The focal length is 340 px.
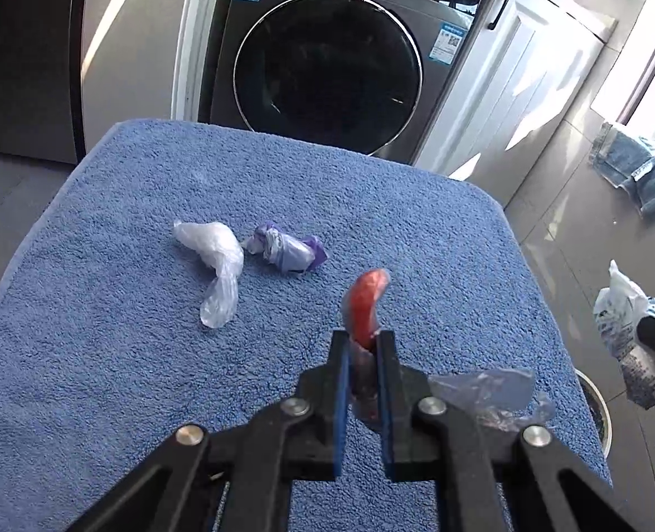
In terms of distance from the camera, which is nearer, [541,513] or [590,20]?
[541,513]

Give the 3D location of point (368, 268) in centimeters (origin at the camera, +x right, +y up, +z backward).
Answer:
(3.9, -0.3, -32.8)

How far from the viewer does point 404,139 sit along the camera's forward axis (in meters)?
0.899

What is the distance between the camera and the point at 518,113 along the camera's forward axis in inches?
32.86

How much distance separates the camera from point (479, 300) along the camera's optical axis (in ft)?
1.113

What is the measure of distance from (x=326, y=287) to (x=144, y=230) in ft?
0.588

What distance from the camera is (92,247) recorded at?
0.258 meters

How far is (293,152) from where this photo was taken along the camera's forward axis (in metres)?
0.433

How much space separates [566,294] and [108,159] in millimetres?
1046

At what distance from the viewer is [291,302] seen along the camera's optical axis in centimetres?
28.3

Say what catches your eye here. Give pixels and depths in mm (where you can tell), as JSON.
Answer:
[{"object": "floor", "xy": [563, 270], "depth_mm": 800}, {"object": "clear plastic bag", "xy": [216, 260]}, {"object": "blue towel-covered table", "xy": [89, 376], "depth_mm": 189}, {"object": "purple wrapper", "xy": [288, 251], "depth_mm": 284}]

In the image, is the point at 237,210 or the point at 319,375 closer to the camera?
the point at 319,375

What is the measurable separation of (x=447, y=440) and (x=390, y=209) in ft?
1.156

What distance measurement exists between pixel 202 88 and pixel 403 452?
98.9 centimetres

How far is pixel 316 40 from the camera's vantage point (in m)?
0.685

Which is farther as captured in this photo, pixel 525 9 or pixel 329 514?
pixel 525 9

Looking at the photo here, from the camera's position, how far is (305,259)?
290mm

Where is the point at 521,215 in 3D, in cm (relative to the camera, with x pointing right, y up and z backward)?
(65.4, 16.7, -101.8)
